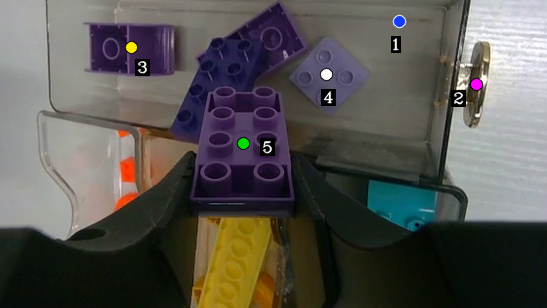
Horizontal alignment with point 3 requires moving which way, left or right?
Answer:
Left.
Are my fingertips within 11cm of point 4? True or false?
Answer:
True.
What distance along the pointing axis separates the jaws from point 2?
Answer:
Roughly 3.3cm.
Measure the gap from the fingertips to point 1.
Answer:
Roughly 12.6cm.
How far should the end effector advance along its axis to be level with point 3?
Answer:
Roughly 9.7cm.
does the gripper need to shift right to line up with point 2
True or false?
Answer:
True.
